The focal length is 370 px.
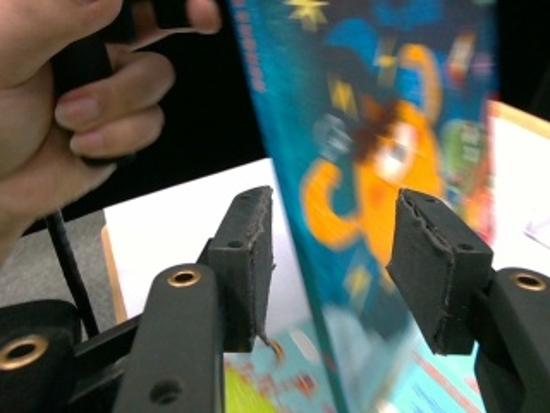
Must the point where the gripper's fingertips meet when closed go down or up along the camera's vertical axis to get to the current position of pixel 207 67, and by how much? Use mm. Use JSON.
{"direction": "up", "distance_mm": 337}

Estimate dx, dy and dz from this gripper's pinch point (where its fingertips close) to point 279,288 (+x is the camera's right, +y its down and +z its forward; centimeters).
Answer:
(-1.3, 6.0, 19.2)

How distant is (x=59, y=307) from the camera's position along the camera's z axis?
13.37 inches

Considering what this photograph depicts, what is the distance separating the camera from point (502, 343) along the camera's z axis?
0.214ft

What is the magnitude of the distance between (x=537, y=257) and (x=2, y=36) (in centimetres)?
36.6

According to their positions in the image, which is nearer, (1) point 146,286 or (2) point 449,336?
(2) point 449,336

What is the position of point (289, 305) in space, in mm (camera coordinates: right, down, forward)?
(12, 76, 289)

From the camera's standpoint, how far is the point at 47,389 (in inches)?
2.11

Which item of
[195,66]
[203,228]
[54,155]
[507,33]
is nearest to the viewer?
[54,155]

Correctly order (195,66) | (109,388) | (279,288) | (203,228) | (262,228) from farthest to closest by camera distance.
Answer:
(195,66) → (203,228) → (279,288) → (262,228) → (109,388)

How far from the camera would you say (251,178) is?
430 millimetres

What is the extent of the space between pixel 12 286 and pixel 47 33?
126.3cm

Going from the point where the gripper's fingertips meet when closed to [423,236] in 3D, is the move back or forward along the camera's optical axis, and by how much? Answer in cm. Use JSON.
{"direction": "back", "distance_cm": 2.7}

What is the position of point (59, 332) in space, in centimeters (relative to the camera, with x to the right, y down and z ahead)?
(-3.5, 2.1, 6.3)

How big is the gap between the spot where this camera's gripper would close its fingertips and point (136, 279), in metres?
0.26

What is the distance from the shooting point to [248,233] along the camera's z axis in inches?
3.19

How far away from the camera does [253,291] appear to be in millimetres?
77

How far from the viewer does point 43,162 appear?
0.17m

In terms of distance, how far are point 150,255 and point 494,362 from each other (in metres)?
0.32

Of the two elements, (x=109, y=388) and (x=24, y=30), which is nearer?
(x=109, y=388)

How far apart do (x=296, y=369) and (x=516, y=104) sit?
1.45 metres

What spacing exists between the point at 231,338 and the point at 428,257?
0.153ft

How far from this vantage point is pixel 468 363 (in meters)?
0.20

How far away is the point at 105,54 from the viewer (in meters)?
0.17

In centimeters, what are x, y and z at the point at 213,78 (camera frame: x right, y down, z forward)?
(-14.6, -31.1, 91.8)

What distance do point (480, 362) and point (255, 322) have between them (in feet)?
0.15

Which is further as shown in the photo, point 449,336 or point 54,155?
point 54,155
